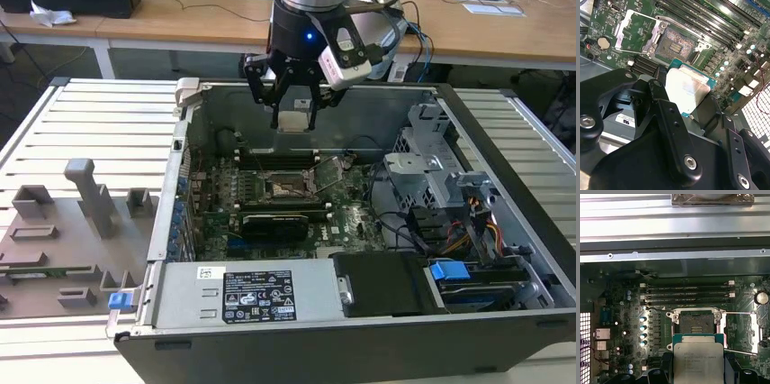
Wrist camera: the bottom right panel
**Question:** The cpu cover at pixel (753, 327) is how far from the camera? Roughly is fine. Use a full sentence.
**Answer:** The camera sees the cpu cover at pixel (753, 327) at a depth of 27 cm.

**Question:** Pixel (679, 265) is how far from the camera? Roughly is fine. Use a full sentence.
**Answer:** The camera sees pixel (679, 265) at a depth of 23 cm.

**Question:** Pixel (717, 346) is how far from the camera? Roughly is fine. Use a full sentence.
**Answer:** The camera sees pixel (717, 346) at a depth of 15 cm.

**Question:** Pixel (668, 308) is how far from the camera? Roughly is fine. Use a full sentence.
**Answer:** The camera sees pixel (668, 308) at a depth of 30 cm.

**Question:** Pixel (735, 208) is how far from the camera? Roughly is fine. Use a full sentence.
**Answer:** The camera sees pixel (735, 208) at a depth of 33 cm.

